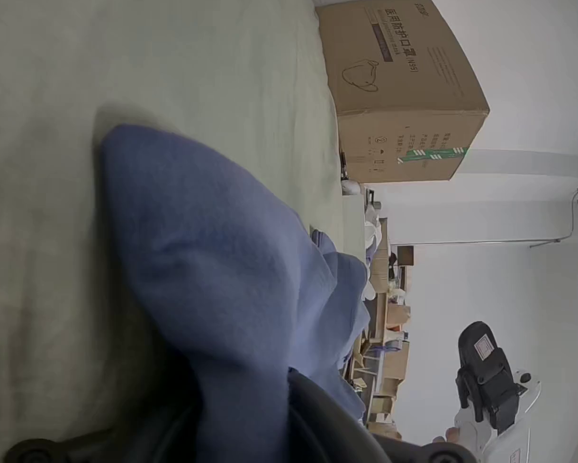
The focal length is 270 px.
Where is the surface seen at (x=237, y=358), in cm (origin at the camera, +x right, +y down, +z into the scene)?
(-1.3, 3.4, 6.5)

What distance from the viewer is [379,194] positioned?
3.00 m

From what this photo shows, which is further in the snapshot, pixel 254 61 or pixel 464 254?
pixel 464 254

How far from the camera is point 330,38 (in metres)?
0.81

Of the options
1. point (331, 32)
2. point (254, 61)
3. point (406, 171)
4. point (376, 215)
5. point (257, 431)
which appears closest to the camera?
point (257, 431)

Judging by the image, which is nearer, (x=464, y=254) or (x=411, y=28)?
(x=411, y=28)

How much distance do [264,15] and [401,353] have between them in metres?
2.66

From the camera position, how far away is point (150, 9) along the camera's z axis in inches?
2.33

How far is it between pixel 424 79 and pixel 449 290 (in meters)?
2.65

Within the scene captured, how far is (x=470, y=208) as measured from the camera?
8.924 feet

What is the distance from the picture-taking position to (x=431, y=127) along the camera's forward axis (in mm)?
743

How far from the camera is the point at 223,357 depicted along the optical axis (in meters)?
0.07

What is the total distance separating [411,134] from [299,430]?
910 millimetres

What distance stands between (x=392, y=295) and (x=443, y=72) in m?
2.05

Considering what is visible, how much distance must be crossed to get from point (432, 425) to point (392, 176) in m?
2.98

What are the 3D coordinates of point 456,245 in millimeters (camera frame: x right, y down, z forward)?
(1923, 142, 2735)

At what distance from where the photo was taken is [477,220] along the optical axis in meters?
2.68

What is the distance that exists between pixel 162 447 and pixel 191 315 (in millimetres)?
36

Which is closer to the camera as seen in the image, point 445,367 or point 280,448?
point 280,448

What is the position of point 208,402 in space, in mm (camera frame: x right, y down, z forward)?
(-20, 47, 61)

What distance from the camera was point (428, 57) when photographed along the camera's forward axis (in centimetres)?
69.7

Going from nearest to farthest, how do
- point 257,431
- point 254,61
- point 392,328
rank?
point 257,431, point 254,61, point 392,328

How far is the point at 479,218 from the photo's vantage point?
2.67 m
